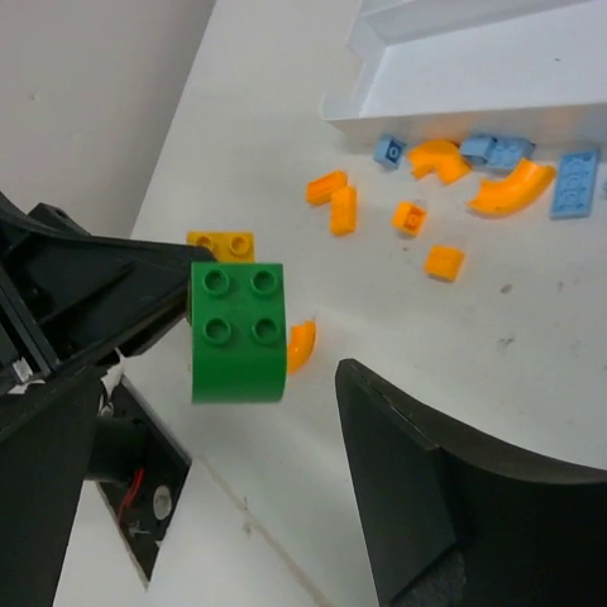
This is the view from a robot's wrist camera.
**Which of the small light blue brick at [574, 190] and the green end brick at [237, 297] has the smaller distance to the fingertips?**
the green end brick

